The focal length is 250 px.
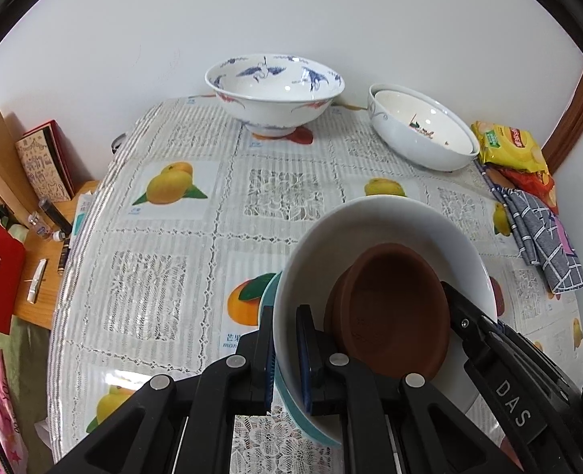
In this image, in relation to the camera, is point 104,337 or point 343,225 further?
point 104,337

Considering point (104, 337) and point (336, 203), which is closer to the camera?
point (104, 337)

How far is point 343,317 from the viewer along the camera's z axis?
90 millimetres

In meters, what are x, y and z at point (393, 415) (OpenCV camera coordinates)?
(0.033, 0.057, 0.059)

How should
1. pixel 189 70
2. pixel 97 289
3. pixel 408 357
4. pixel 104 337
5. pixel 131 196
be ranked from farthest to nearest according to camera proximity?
pixel 189 70 → pixel 131 196 → pixel 97 289 → pixel 104 337 → pixel 408 357

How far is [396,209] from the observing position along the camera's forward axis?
0.402ft

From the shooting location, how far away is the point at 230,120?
12.86 inches

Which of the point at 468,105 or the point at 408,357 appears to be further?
the point at 468,105

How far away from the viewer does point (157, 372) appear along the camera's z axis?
0.495ft

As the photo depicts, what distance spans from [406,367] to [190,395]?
97 millimetres

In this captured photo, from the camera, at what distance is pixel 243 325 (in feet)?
0.598

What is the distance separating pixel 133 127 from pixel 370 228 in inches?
15.17

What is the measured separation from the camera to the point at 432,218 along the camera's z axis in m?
0.121

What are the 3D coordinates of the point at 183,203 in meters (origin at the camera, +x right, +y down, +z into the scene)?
(-0.111, -0.036, 0.237)

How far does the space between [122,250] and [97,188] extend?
0.118 meters

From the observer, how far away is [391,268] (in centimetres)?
11.7

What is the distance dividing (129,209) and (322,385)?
255 millimetres

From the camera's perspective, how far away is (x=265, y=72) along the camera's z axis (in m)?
0.324

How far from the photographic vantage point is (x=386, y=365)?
3.98 inches

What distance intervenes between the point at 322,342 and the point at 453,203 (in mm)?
308

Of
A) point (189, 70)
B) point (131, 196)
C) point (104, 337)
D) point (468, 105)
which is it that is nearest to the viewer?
point (104, 337)

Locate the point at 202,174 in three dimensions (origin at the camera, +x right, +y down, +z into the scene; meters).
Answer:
(-0.100, -0.071, 0.260)

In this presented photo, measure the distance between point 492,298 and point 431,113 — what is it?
390 mm
